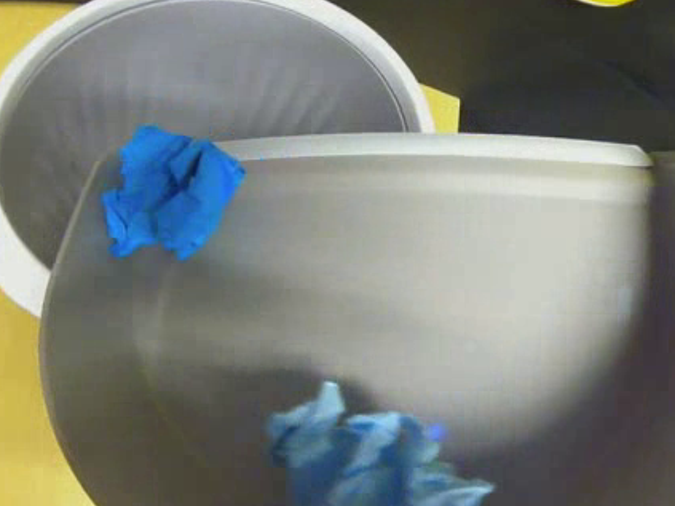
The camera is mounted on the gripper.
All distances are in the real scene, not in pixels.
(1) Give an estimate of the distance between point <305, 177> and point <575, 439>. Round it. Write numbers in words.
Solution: Twelve centimetres.
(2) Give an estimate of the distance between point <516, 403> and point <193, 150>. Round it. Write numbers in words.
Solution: Thirteen centimetres.
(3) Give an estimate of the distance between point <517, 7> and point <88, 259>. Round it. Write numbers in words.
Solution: Thirty-nine centimetres.
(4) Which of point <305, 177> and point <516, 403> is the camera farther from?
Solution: Point <305, 177>.
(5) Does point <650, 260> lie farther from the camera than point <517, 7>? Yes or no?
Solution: No.
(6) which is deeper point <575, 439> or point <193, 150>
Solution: Point <193, 150>.
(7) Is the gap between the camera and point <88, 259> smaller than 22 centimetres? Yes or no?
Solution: Yes.
